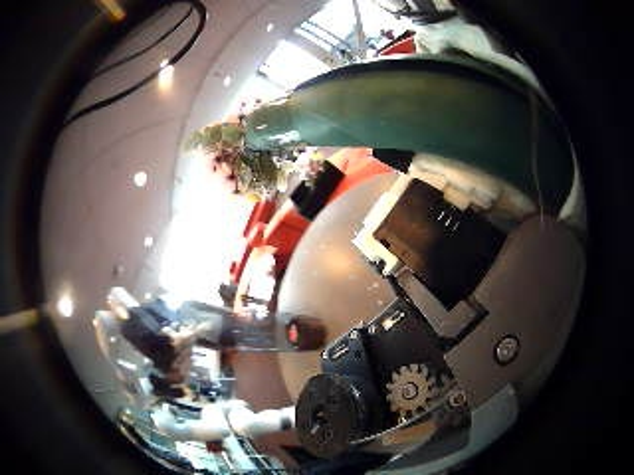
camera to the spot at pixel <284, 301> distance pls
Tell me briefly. Approximately 69.5 centimetres.
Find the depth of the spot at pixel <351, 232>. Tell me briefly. Approximately 50.4 centimetres.
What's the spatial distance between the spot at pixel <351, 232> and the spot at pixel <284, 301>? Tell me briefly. Roughly 47.5 centimetres in a straight line.
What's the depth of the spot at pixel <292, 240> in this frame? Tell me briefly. Estimated at 196.4 centimetres.
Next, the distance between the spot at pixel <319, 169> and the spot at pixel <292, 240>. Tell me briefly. About 112.8 centimetres.
